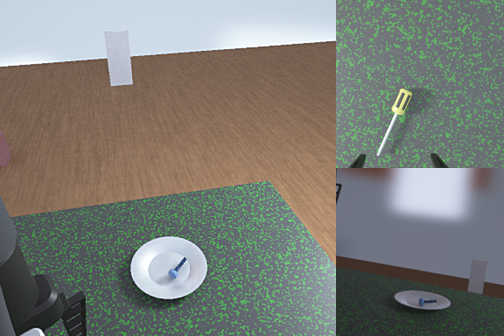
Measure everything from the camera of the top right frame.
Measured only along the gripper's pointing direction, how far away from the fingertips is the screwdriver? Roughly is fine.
Approx. 12 cm.
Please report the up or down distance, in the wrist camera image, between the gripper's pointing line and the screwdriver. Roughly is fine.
Up by 2 cm.
